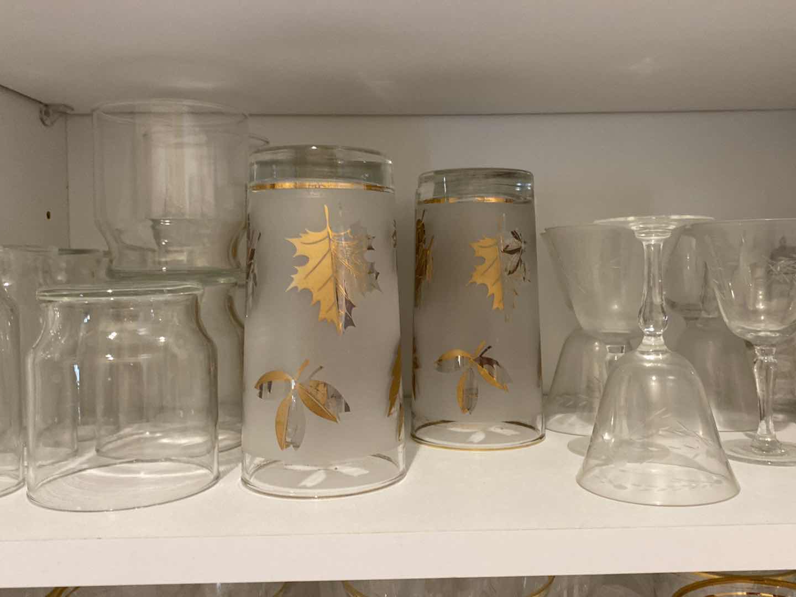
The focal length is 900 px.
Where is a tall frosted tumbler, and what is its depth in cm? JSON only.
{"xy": [322, 324], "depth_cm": 35.3}
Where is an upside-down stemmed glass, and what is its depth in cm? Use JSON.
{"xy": [656, 407], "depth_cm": 36.7}
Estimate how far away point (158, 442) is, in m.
0.403
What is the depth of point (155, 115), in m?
0.418
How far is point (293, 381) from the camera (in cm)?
35.3
